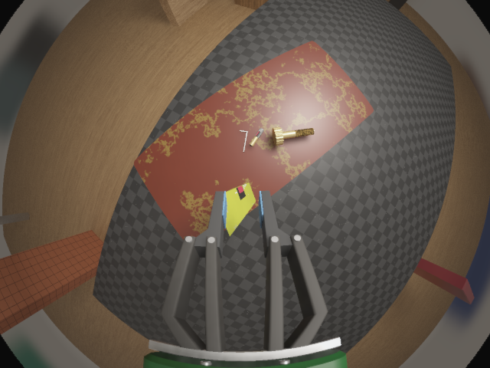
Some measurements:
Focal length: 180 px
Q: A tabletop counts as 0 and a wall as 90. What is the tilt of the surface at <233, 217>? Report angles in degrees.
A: around 80°
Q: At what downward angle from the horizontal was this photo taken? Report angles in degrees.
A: around 89°
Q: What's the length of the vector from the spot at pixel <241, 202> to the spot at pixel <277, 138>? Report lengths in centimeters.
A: around 15.7 cm
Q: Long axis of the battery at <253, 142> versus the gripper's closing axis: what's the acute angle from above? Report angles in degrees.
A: around 56°
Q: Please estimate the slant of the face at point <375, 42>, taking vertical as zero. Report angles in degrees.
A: around 90°
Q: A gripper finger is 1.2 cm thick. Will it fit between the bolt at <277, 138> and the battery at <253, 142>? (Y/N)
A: Y
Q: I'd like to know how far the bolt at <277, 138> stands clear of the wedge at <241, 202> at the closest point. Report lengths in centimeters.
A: around 9.6 cm
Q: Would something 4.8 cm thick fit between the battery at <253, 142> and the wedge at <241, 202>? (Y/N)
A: Y
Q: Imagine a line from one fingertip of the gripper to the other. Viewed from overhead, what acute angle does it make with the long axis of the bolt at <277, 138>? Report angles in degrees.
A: around 10°
